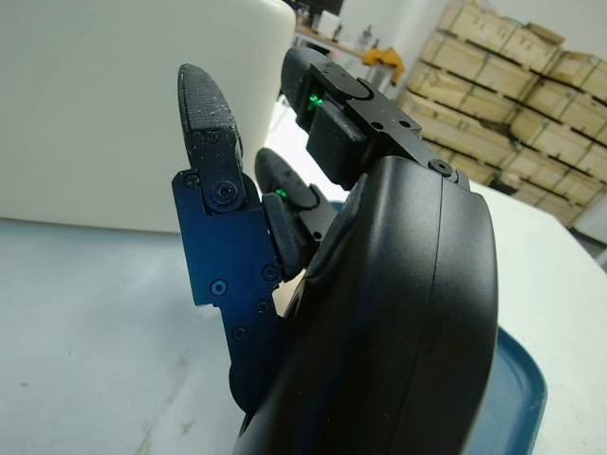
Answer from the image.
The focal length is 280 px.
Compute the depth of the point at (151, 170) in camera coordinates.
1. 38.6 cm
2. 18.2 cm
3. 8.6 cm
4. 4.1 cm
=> 2
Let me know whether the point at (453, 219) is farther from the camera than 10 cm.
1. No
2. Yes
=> 1
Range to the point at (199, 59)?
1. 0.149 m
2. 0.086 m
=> 1
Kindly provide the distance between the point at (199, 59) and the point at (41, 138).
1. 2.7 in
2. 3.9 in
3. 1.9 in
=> 2
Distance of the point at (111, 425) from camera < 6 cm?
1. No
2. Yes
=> 1
